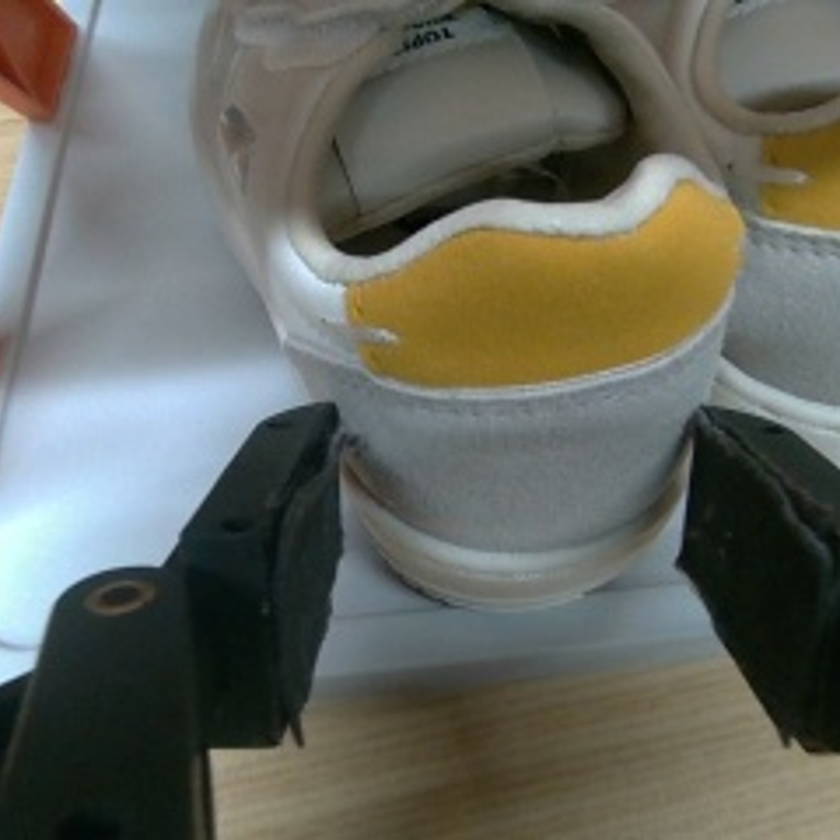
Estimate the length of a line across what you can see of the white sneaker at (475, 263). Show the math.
Real size ≈ 5.4 cm
Endpoints: (289, 351), (707, 154)
Size in the image = √((707 − 289)² + (351 − 154)²) = 462 px
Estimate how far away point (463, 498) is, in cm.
8.6
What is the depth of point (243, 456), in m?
0.082
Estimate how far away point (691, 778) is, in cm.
12.1
